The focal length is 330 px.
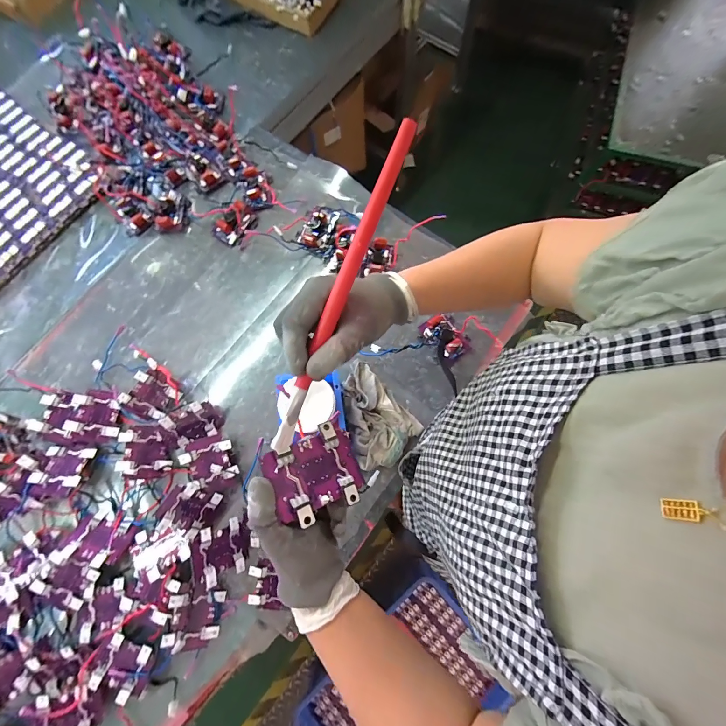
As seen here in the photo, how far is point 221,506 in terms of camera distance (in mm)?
600

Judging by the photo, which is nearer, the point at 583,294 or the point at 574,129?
the point at 583,294

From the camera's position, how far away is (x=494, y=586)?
22.0cm

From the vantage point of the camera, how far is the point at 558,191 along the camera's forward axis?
1398 mm

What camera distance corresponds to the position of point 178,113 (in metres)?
0.785

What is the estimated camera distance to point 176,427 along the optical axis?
23.49 inches

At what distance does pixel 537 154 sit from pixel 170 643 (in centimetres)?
185.5

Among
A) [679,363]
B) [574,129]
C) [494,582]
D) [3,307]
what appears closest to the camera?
[679,363]

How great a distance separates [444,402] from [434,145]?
4.761 feet

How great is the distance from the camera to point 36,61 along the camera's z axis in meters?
0.811

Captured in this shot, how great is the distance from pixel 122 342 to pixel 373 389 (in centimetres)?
53.7

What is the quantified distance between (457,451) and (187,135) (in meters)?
0.917

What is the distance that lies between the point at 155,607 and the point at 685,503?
73.3 cm

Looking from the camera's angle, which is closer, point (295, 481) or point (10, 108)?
point (295, 481)

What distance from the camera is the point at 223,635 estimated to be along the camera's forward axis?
1.853 ft

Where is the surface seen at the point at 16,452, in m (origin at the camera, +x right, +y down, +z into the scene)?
(-0.656, 0.169, 0.620)

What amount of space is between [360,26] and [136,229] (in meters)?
0.839

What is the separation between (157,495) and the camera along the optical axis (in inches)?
24.51

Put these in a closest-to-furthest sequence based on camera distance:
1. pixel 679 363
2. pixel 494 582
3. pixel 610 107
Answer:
pixel 679 363 → pixel 494 582 → pixel 610 107

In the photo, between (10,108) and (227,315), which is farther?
(10,108)

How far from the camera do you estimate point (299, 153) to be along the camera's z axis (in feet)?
2.594

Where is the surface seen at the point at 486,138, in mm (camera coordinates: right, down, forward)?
(546, -989, 1445)

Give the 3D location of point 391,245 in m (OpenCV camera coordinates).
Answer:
(0.063, -0.259, 0.721)
